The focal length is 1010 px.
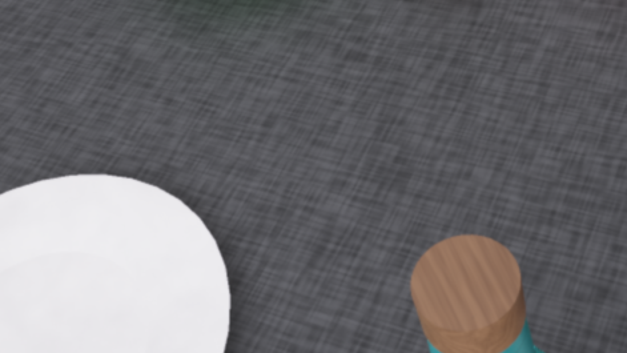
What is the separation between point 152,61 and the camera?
70.5 centimetres

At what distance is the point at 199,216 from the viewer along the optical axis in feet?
2.005

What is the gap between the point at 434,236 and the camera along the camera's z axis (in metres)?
0.561

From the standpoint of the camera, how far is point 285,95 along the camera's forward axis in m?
0.655

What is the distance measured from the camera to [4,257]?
2.035ft

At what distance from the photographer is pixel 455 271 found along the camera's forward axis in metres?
0.274

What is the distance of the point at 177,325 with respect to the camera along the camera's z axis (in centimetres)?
55.5
